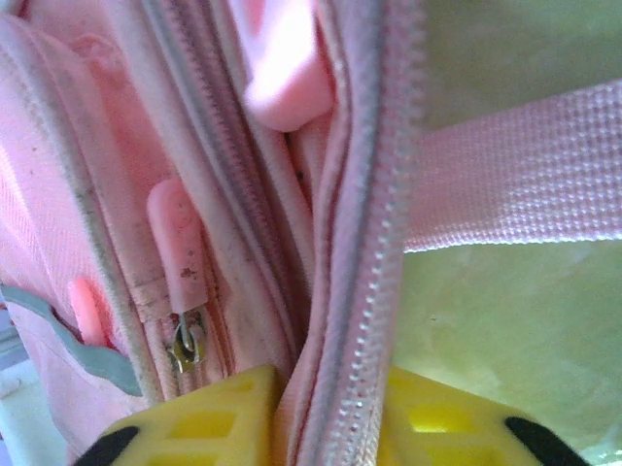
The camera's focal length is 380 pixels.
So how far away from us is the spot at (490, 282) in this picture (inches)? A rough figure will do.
about 3 in
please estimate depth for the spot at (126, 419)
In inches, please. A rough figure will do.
about 3 in
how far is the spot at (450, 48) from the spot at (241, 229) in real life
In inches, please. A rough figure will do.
about 2 in
